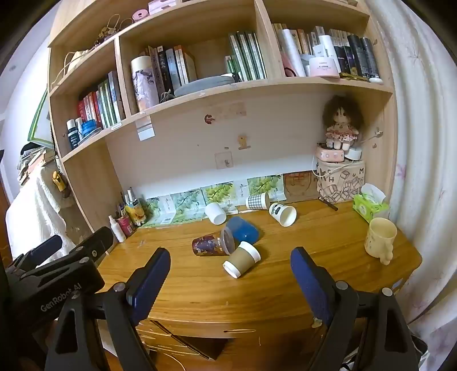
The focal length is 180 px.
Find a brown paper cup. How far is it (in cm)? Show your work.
Position in the image: (241, 259)
Edge pixels: (232, 252), (250, 268)
Size in the image = √((250 − 232)² + (268 − 252)²) = 24 px
Actual size ≈ 6.2 cm
Depth = focal length × actual size ÷ size in the image = 180 × 6.2 ÷ 24 = 46.5 cm
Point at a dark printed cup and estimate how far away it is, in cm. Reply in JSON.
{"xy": [213, 243], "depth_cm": 48.5}
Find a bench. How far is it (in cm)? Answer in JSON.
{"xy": [286, 285], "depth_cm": 37.9}
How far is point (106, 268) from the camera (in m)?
0.54
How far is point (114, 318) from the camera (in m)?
0.05
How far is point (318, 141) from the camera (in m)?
0.65
